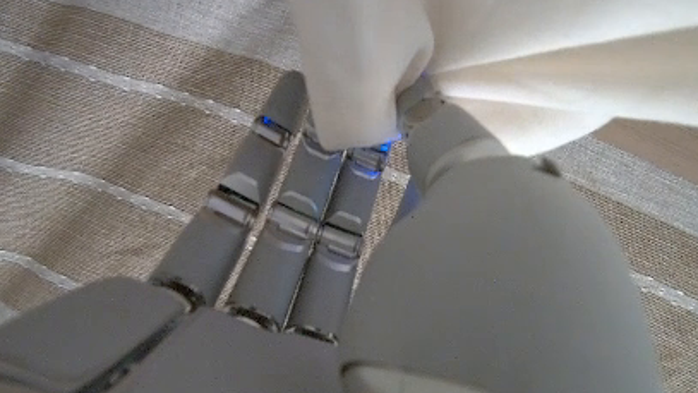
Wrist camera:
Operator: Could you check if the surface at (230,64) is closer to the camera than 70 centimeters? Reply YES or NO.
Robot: YES
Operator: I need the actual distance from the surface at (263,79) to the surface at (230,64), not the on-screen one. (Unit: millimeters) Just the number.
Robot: 35
